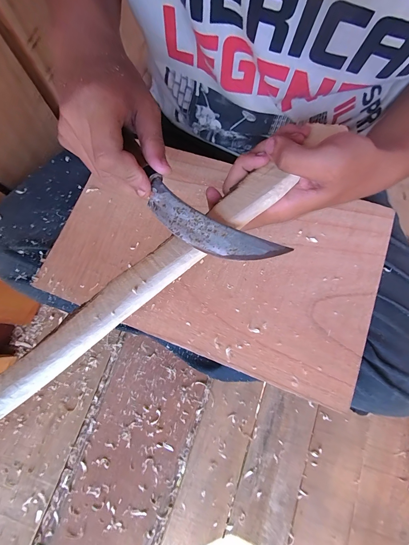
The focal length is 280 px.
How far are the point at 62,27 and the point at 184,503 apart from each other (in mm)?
592

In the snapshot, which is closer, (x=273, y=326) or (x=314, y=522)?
(x=273, y=326)

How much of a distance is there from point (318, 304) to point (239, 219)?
0.423 feet

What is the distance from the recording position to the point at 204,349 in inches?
10.34

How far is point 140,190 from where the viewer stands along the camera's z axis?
0.674 feet

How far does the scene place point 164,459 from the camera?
44.5 centimetres

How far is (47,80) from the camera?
374 millimetres

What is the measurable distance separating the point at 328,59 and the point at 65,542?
69.2cm

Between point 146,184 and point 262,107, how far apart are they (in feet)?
0.571

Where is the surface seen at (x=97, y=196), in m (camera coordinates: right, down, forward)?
(-0.122, -0.087, 0.315)

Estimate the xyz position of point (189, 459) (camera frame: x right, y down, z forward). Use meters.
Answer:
(-0.025, 0.300, 0.442)

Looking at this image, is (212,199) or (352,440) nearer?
(212,199)

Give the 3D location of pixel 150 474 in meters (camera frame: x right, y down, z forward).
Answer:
(-0.087, 0.322, 0.440)

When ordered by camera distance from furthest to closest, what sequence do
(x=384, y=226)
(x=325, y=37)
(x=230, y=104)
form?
1. (x=230, y=104)
2. (x=384, y=226)
3. (x=325, y=37)

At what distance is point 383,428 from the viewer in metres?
0.451

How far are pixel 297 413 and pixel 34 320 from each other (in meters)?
0.483

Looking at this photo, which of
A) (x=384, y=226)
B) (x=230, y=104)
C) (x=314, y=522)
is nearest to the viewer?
(x=384, y=226)

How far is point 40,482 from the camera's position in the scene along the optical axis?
435 millimetres

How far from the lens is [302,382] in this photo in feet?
0.811

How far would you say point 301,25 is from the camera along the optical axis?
211 millimetres

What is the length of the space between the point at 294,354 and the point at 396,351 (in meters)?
0.100

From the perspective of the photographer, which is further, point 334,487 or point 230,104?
point 334,487

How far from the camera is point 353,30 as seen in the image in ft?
0.662
